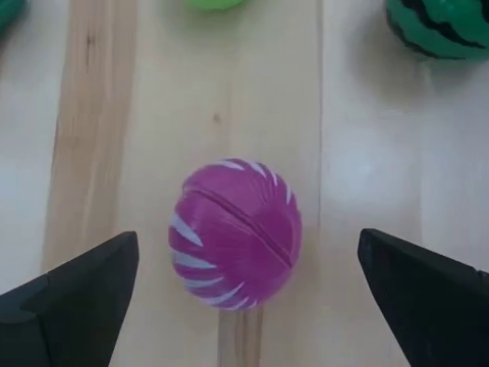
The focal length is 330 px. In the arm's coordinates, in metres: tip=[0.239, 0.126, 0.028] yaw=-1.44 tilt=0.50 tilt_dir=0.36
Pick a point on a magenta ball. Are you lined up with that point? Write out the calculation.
Magenta ball: pixel (235, 219)
Where the gripper would land: (250, 241)
Offset right in the picture ≈ -0.004 m
Offset up in the picture ≈ 0.008 m
Picture right, in the arm's axes = (cos(yaw), sin(yaw)) = (cos(-1.44), sin(-1.44)) = (0.130, -0.991)
Picture up, in the arm's axes = (-sin(yaw), cos(yaw)) = (0.991, 0.130)
Move = offset right · picture right + offset up · picture up = -0.004 · (0.130, -0.991) + 0.008 · (0.991, 0.130) = (0.007, 0.005) m
Target = tip + move = (0.239, 0.126) + (0.007, 0.005) = (0.246, 0.131) m
Length of the move = √(0.007² + 0.005²) = 0.009 m
Lined up (within 0.02 m)? 0.009 < 0.02, so yes
